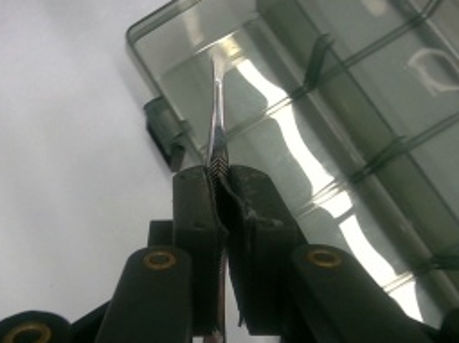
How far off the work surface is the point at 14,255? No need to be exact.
~0.00m

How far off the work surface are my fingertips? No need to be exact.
~0.07m

